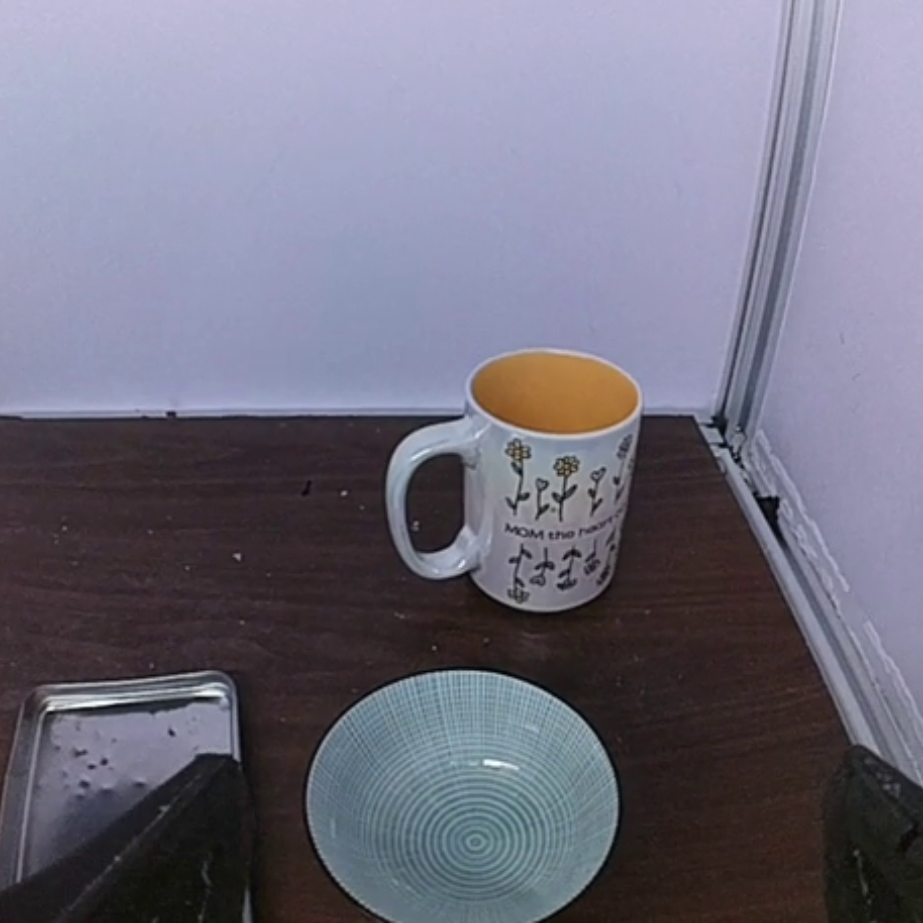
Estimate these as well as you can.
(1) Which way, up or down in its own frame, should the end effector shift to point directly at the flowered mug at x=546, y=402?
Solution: Down.
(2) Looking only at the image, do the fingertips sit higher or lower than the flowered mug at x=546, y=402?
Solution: Lower.
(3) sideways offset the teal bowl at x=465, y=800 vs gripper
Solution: 26 mm to the left.
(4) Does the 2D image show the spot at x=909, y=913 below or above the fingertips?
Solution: Below.
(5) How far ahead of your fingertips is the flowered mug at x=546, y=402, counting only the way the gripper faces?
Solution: 282 mm.
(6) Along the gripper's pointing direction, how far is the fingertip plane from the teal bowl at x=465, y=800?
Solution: 109 mm.
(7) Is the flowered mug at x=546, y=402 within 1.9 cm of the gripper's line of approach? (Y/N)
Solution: N.
